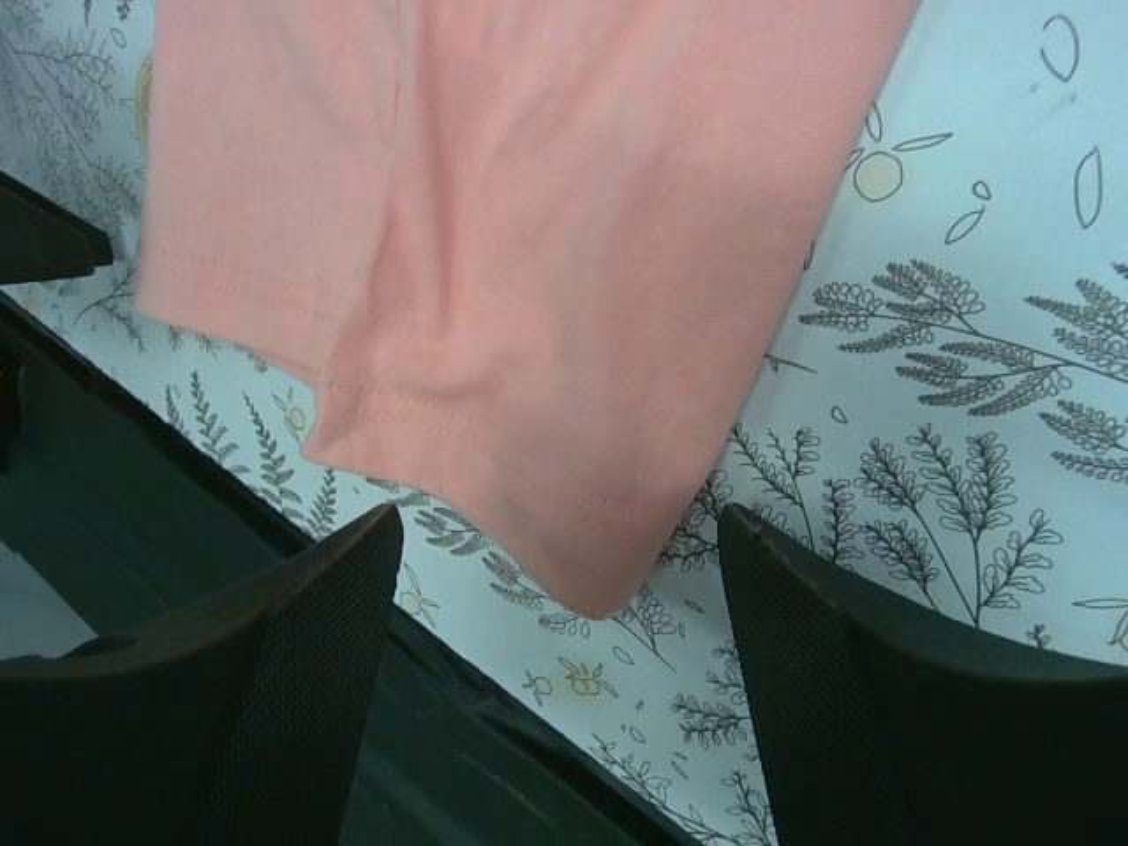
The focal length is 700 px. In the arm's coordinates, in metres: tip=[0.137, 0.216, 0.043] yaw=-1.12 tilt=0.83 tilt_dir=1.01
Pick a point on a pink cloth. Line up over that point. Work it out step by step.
Pink cloth: pixel (519, 228)
Spot straight below the gripper: (616, 488)
Offset right in the picture ≈ -0.030 m
Offset up in the picture ≈ 0.064 m
Picture right, in the arm's axes = (cos(yaw), sin(yaw)) = (cos(-1.12), sin(-1.12)) = (0.436, -0.900)
Picture up, in the arm's axes = (-sin(yaw), cos(yaw)) = (0.900, 0.436)
Move = offset right · picture right + offset up · picture up = -0.030 · (0.436, -0.900) + 0.064 · (0.900, 0.436) = (0.045, 0.055) m
Target = tip + move = (0.137, 0.216) + (0.045, 0.055) = (0.182, 0.271) m
Length of the move = √(0.045² + 0.055²) = 0.071 m
Lined up before moving (within 0.02 m)? 0.071 ≥ 0.02, so no
